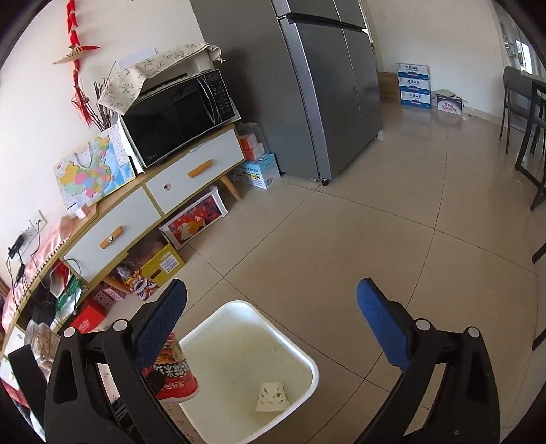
Range to point (125, 97)? Use centimeters. Roughly is fine. -> About 49 cm
Range to point (171, 194)? Use centimeters. Roughly is fine. -> About 81 cm
Range to point (381, 120)? Use centimeters. Roughly is fine. -> About 126 cm
Range to point (226, 331)? Use centimeters. Roughly is fine. -> About 37 cm
Range to point (388, 162)? Use centimeters. Roughly is fine. -> About 104 cm
Range to point (447, 167)? Use centimeters. Roughly is fine. -> About 87 cm
Need depth of point (282, 402) from the camera. Use centimeters. Roughly is fine. -> About 33 cm
How distant is point (125, 97) from point (447, 167)? Use centimeters. Roughly is fine. -> About 156 cm
